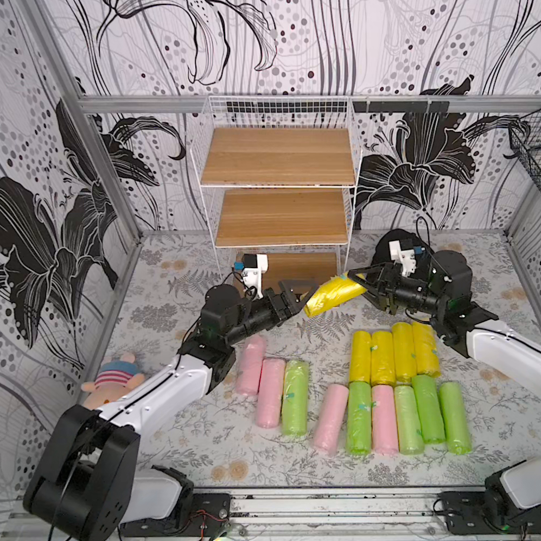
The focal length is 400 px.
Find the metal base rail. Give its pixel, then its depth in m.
(382, 530), 0.743 m
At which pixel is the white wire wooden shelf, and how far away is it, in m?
(276, 176), 0.758 m
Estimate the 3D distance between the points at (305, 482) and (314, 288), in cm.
39.6
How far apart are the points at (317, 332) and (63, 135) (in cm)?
75.5
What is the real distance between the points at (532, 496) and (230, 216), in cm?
77.8
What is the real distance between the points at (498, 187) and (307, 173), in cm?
68.7
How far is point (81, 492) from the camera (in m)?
0.420
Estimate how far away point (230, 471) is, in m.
0.810
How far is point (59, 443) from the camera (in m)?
0.437
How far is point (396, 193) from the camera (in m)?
1.176
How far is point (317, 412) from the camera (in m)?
0.881
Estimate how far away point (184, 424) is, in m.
0.870
